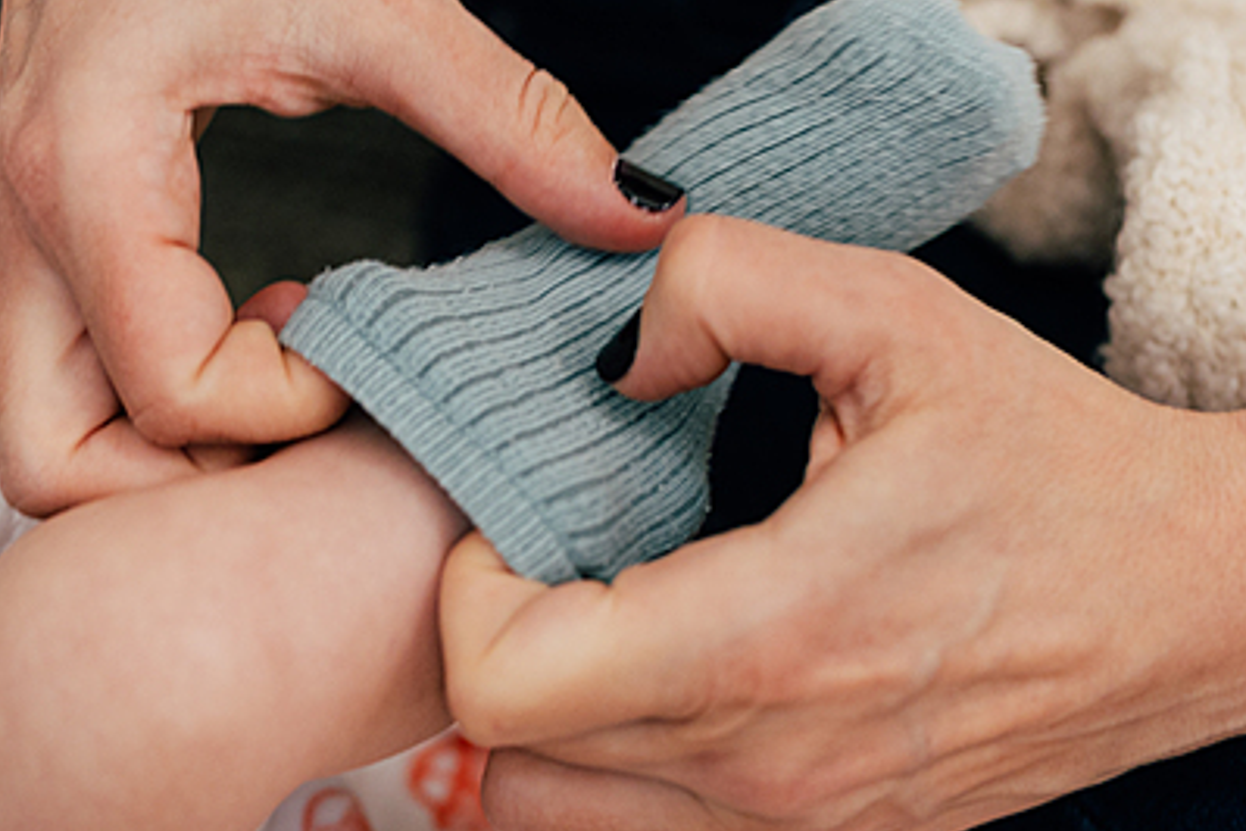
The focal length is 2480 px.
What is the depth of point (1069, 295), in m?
0.444
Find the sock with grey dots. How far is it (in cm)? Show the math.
Position in the image: (557, 307)
Opposite edges: (416, 460), (997, 45)
Size in pixels = √((997 - 416)² + (460 - 45)²) = 714 px
Real size ≈ 10.0 cm
Distance from the camera = focal length · real size / size in pixels = 2480 · 10.0 / 714 = 34.7 cm
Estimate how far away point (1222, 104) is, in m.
0.395
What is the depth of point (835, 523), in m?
0.305
